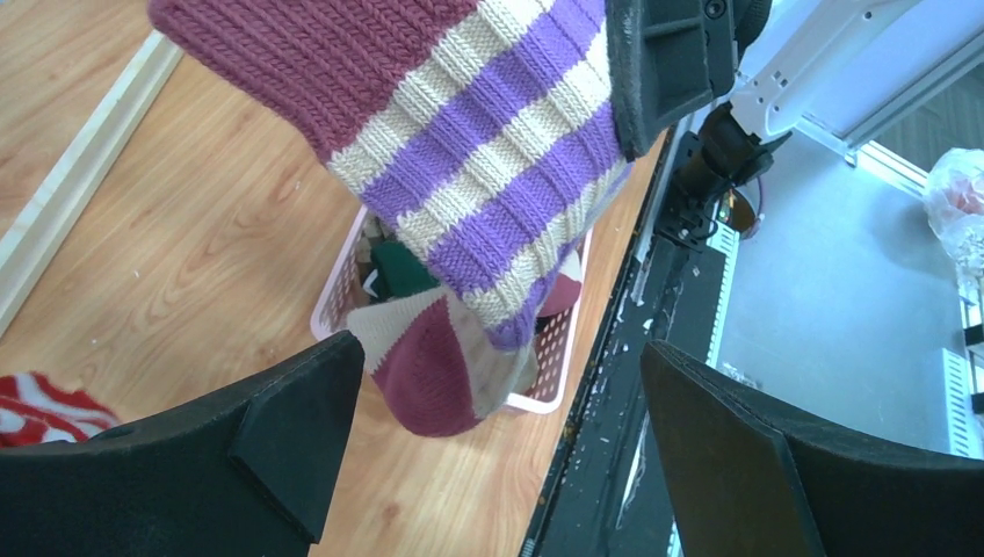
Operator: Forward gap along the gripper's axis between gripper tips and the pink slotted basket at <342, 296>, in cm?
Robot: 18.9 centimetres.
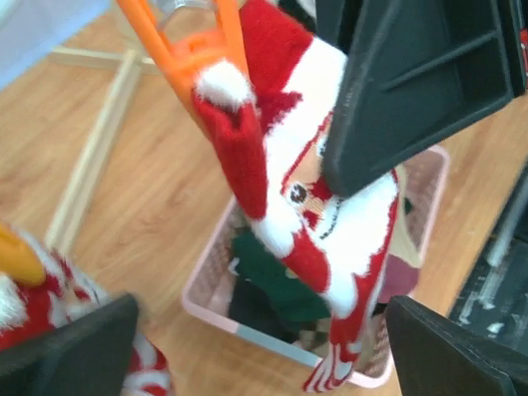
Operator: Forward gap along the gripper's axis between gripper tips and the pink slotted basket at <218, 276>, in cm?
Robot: 20.3 centimetres.
